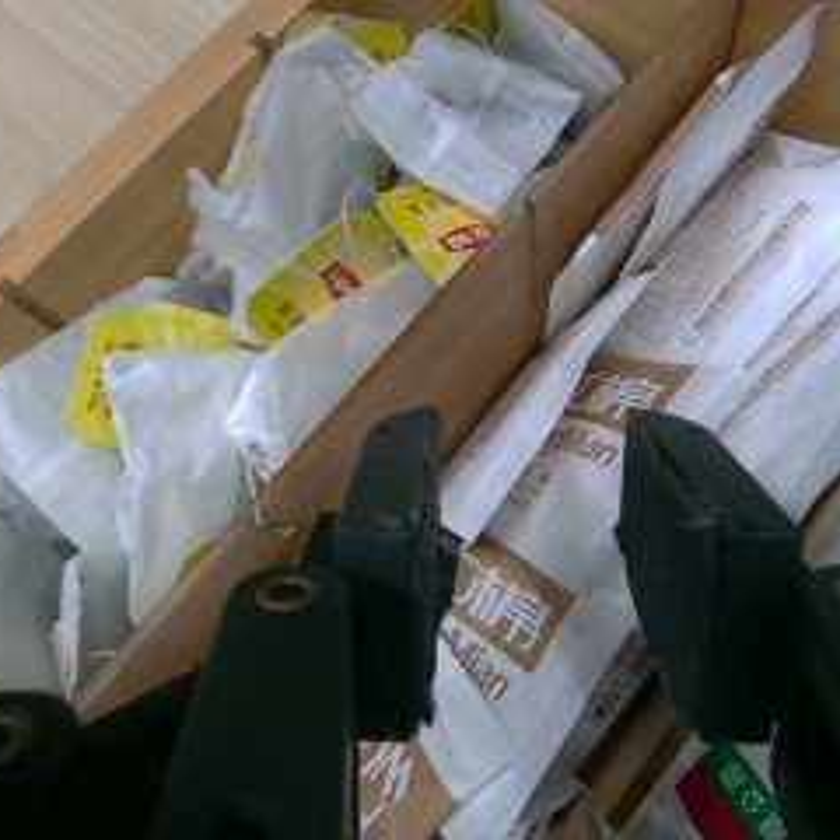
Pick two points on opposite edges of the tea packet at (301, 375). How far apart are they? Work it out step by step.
Real size ≈ 4.9 cm
Endpoints: (239, 446), (402, 263)
Apparent size = √((402 − 239)² + (446 − 263)²) = 245 px
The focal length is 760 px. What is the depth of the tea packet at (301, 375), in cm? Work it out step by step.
Distance from the camera = focal length × real size ÷ apparent size = 760 × 4.9 ÷ 245 = 15.2 cm
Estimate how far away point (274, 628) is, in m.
0.064
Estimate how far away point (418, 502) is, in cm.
7.8
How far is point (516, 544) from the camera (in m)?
0.147
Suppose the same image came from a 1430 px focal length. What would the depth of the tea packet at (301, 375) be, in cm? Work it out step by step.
Distance from the camera = focal length × real size ÷ apparent size = 1430 × 4.9 ÷ 245 = 28.6 cm
